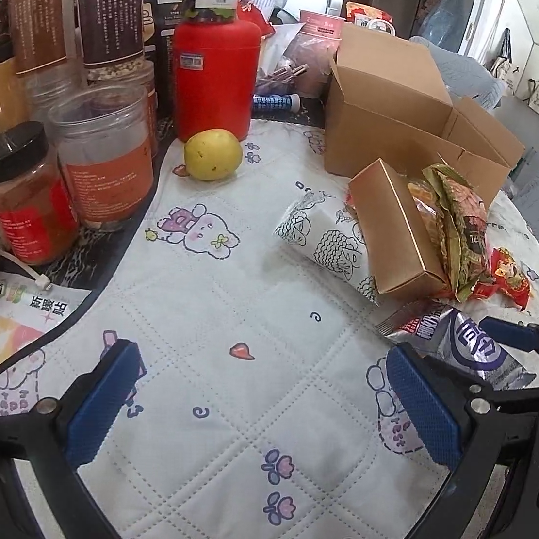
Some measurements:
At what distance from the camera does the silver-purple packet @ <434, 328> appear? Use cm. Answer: 17.7
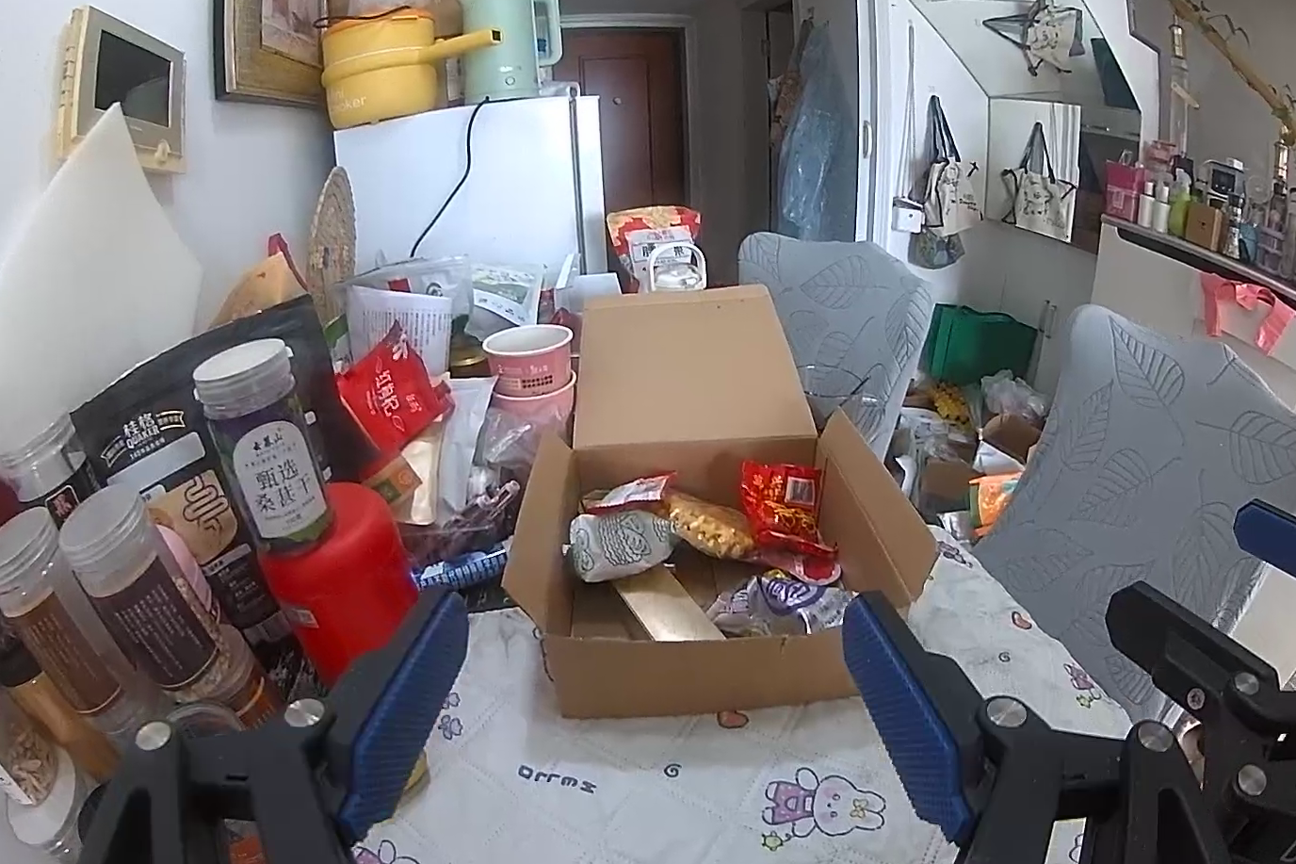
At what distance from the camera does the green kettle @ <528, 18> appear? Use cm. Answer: 87.0
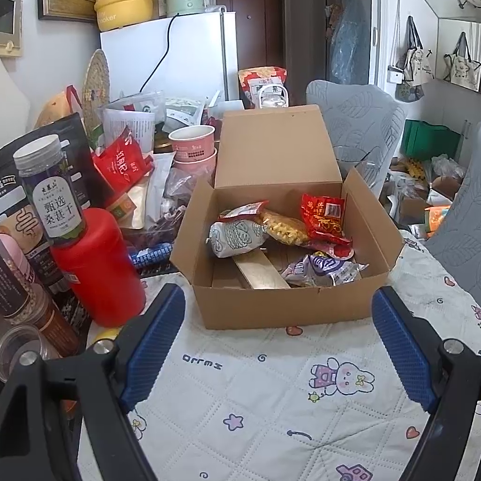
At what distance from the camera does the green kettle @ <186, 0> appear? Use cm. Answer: 79.5
